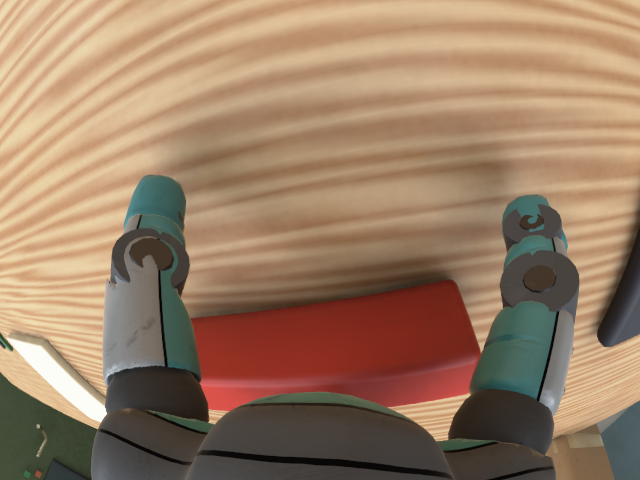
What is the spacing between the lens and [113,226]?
14.1 cm

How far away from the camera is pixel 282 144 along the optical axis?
0.365 ft

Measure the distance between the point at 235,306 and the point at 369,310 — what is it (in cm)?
7.7

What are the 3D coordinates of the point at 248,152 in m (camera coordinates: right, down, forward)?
(-0.029, -0.035, 0.114)

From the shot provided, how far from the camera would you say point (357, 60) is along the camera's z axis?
9.1 centimetres

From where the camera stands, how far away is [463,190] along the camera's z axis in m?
0.114

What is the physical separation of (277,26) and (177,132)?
60 mm

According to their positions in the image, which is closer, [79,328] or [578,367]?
[578,367]

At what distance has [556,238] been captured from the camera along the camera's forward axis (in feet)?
0.228

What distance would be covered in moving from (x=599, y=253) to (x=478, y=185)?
10.3 centimetres

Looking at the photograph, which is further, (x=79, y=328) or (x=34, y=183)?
(x=79, y=328)

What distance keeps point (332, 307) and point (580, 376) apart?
0.905ft

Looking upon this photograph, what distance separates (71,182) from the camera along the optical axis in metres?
0.128

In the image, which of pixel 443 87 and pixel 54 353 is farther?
pixel 54 353

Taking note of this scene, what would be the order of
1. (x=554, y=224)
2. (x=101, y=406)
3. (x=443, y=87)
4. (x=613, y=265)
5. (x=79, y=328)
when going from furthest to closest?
(x=101, y=406), (x=79, y=328), (x=613, y=265), (x=443, y=87), (x=554, y=224)

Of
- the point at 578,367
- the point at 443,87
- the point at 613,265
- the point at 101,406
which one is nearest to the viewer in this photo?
the point at 443,87

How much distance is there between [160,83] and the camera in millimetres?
99

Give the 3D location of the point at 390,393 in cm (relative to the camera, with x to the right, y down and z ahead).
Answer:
(3.0, 6.5, 11.3)

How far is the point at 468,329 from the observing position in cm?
10.9

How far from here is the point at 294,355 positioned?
126 mm

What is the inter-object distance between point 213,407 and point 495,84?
0.203m

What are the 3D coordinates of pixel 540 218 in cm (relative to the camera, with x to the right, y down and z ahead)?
(7.1, -0.7, 7.7)

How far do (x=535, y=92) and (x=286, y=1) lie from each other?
10.0 cm
